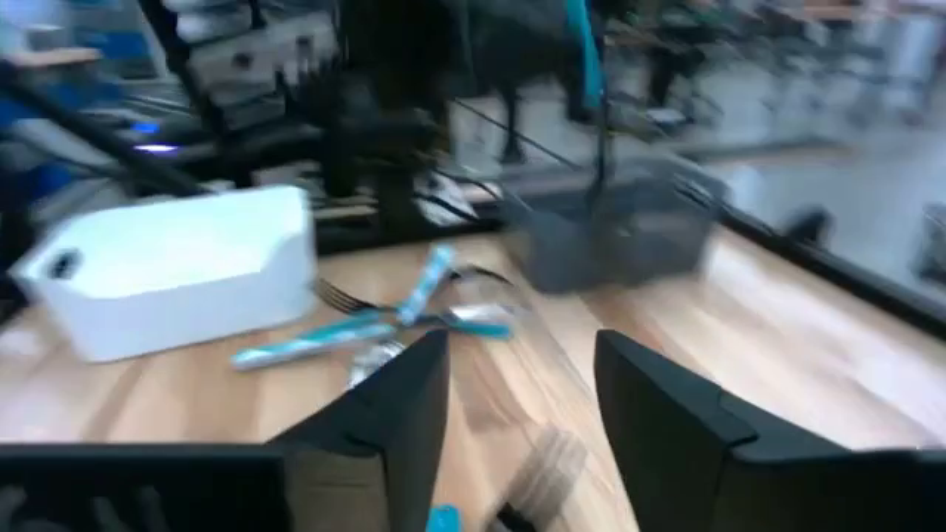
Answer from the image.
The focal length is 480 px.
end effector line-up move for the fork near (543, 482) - Right by 2.3cm; down by 14.7cm
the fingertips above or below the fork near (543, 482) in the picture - Above
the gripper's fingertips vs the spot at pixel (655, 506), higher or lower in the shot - Higher
